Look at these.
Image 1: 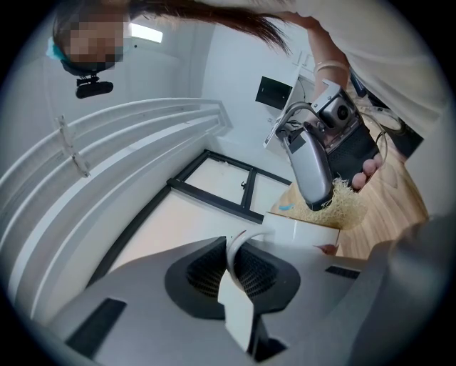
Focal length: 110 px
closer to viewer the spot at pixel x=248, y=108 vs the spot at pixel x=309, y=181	the spot at pixel x=309, y=181
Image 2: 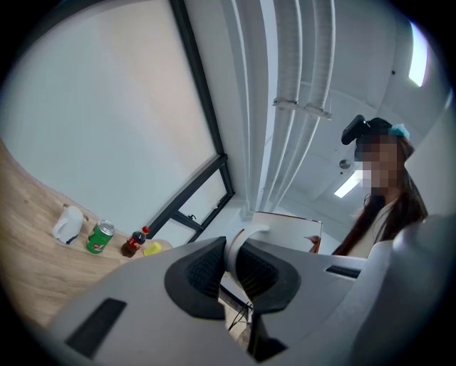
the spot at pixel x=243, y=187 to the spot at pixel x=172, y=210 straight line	101.9 centimetres
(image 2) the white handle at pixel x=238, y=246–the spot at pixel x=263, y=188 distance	171.5 centimetres
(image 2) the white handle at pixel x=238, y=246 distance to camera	8.8 centimetres
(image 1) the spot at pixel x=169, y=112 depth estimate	125.1 centimetres
